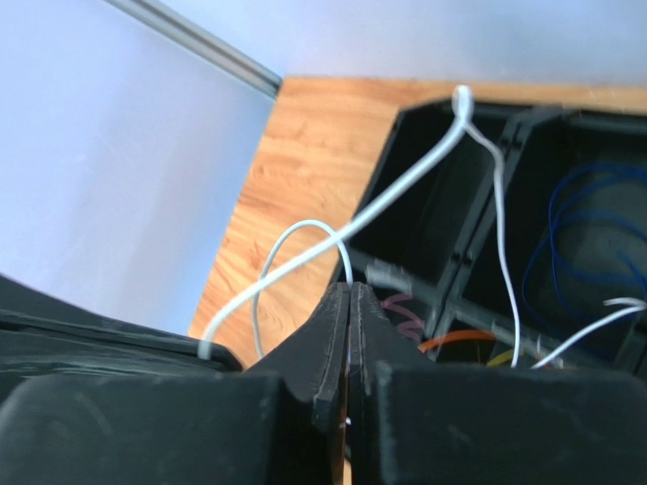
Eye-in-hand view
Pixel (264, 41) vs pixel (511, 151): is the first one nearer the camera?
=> no
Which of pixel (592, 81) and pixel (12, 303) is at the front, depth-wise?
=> pixel (12, 303)
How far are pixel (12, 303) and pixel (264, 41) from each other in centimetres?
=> 53.7 centimetres
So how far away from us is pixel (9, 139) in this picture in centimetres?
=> 57.1 centimetres
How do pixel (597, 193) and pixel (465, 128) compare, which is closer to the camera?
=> pixel (597, 193)
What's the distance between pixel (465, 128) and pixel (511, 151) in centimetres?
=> 9.2 centimetres
